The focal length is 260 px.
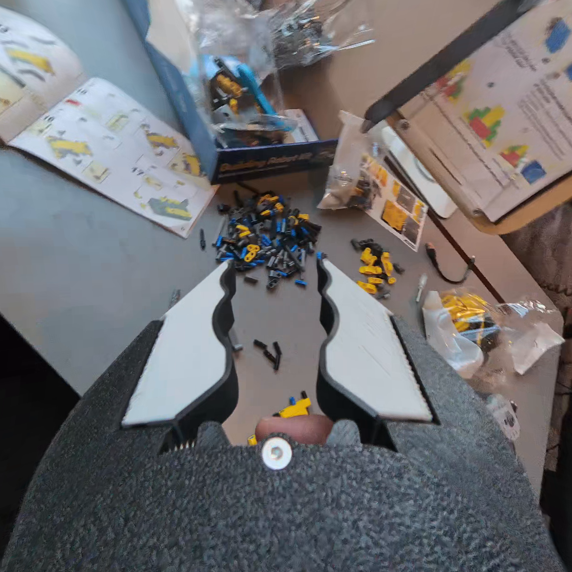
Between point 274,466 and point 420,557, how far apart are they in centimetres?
2.6

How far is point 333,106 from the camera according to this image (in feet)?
1.34

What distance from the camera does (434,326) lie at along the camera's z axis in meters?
0.40

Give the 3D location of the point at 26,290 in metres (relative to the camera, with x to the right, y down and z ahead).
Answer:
(-0.228, 0.004, 0.218)

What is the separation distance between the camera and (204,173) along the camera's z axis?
12.92 inches

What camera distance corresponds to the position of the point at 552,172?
1.371ft

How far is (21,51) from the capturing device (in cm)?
24.9

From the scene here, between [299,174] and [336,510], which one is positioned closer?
[336,510]

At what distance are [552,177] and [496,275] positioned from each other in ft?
0.68

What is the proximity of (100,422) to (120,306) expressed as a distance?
8.73 inches

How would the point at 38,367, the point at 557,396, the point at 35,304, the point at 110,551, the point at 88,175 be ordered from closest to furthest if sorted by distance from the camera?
the point at 110,551
the point at 35,304
the point at 88,175
the point at 38,367
the point at 557,396

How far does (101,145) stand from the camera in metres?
0.28

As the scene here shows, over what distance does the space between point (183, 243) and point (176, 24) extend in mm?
205

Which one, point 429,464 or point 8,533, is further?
point 8,533

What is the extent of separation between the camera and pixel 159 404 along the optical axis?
6.3 cm

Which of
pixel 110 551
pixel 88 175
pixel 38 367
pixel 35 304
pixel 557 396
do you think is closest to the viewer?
pixel 110 551

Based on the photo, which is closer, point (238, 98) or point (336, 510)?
point (336, 510)

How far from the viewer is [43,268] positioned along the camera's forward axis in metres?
0.23

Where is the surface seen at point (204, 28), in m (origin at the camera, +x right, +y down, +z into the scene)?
(-0.114, -0.357, 0.358)

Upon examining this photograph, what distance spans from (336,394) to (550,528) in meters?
0.63

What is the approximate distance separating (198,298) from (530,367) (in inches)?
26.21

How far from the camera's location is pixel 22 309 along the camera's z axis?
0.701 feet

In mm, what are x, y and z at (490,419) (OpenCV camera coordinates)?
(49, 32, 63)
